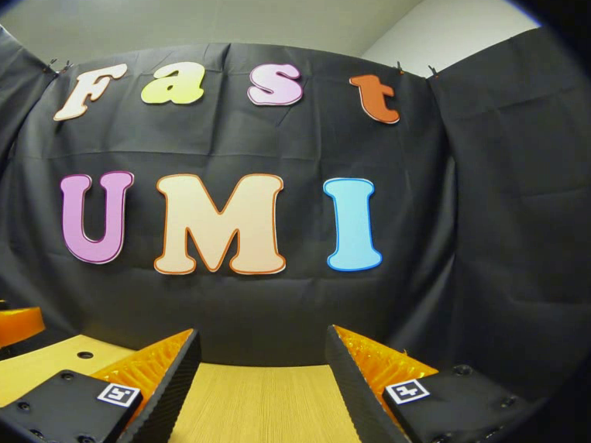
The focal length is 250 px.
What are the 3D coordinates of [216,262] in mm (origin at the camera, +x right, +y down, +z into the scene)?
(-204, 123, 614)

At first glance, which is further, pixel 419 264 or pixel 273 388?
pixel 419 264

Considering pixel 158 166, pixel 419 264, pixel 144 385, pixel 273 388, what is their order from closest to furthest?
pixel 144 385, pixel 273 388, pixel 158 166, pixel 419 264

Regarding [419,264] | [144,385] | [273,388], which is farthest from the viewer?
[419,264]

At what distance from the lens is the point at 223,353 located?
1.948 ft

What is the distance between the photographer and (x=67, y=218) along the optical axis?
0.492m

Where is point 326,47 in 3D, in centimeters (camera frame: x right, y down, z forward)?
(36.7, -189.8, 183.1)

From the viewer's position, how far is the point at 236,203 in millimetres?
642

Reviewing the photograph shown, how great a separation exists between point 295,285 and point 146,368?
0.579 m

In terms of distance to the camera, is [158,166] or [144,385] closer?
[144,385]

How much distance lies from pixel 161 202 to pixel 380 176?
65.7cm

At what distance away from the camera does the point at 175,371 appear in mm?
81

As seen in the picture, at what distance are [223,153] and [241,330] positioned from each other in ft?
1.840

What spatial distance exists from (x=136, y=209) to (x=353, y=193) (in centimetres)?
61.9

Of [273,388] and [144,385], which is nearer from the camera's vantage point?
[144,385]

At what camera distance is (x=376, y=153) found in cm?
75.1

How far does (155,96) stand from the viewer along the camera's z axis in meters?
0.604

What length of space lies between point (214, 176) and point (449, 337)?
0.904 meters

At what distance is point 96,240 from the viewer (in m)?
0.536

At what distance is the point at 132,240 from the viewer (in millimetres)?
575

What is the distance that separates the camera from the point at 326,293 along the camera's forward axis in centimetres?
65.0

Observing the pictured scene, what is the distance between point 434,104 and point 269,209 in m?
0.904

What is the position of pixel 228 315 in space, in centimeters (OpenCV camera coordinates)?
(-17.3, 28.8, 60.6)
